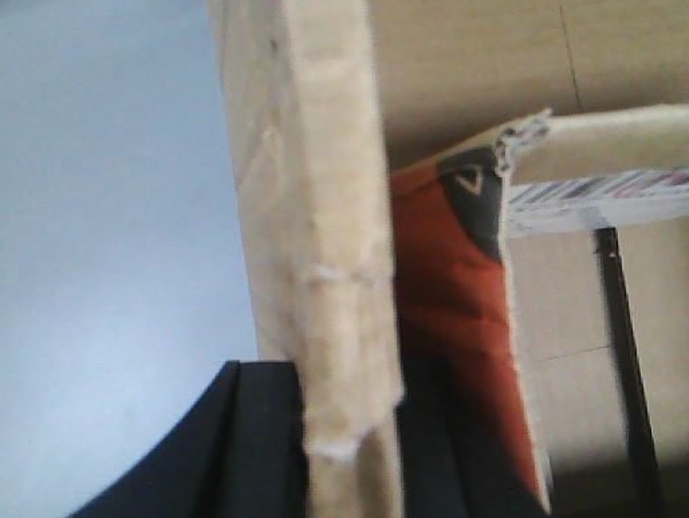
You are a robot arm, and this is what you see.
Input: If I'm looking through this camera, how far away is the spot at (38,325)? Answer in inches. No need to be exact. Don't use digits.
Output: Forty-three inches
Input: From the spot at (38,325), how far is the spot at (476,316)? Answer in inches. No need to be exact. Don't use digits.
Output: Forty-four inches
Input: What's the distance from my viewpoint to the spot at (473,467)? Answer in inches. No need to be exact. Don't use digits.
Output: Three inches
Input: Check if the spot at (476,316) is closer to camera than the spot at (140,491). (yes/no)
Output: No
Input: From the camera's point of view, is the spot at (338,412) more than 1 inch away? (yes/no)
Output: Yes
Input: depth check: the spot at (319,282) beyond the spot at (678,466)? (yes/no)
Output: No
